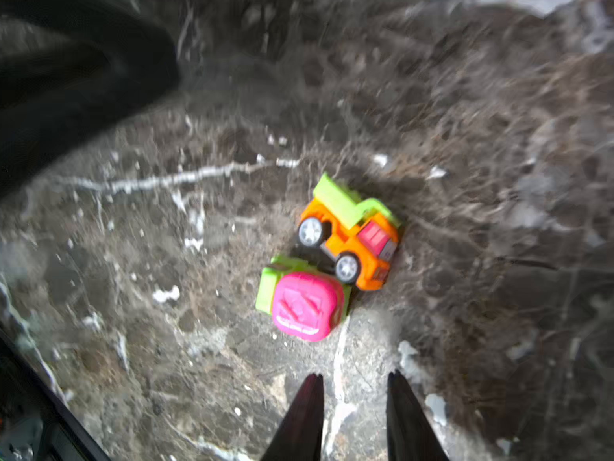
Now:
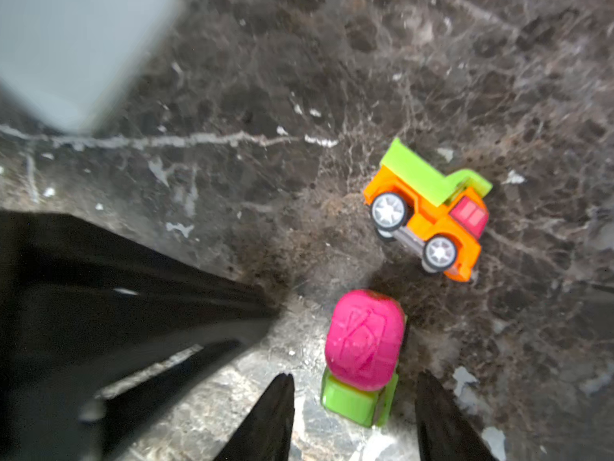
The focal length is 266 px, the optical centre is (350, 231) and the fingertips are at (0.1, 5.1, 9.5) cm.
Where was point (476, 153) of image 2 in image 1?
[405, 156]
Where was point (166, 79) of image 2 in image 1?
[181, 130]
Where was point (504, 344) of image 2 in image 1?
[438, 319]
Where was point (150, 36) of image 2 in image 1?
[168, 100]
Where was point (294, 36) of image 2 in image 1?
[266, 83]
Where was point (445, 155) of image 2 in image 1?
[380, 161]
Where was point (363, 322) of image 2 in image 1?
[300, 298]
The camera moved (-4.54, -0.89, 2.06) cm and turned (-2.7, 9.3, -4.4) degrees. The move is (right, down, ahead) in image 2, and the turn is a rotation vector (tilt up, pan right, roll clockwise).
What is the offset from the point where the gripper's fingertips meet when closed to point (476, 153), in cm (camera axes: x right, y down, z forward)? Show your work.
Same point in image 1: (405, 156)
Lens distortion: small
Without the rotation = (405, 156) rotated by (2.7, -9.3, 4.4) degrees = (368, 147)
Parallax in x = 368 - 476 = -108 px
Pixels from centre = 368 - 350 = 18 px
Depth = (focal length · move right - pixels from centre · move ahead) / parallax = (266 · (-4.54) - 18 · 2.06) / (-108) = (-1207.64 - 37.08) / (-108) = -1244.72 / (-108) = 11.5 cm
Right of the camera ≈ 5.5 cm
Down from the camera ≈ -3.2 cm
Offset = (right, down, depth) - fingertips = (5.5, -3.2, 11.5) - (0.1, 5.1, 9.5) = (5.4, -8.3, 2.0) cm
Between the fingers? no
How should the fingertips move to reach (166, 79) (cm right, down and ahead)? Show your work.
Same point in image 1: (181, 130)
Lens distortion: small
Without the rotation = (181, 130) rotated by (2.7, -9.3, 4.4) degrees = (118, 84)
Parallax in x = 118 - 166 = -48 px
Pixels from centre = 118 - 350 = -232 px
Depth = (focal length · move right - pixels from centre · move ahead) / parallax = (266 · (-4.54) - (-232) · 2.06) / (-48) = (-1207.64 - (-477.92)) / (-48) = -729.72 / (-48) = 15.2 cm
Right of the camera ≈ -10.5 cm
Down from the camera ≈ -8.1 cm
Offset = (right, down, depth) - fingertips = (-10.5, -8.1, 15.2) - (0.1, 5.1, 9.5) = (-10.6, -13.2, 5.7) cm
Between the fingers? no
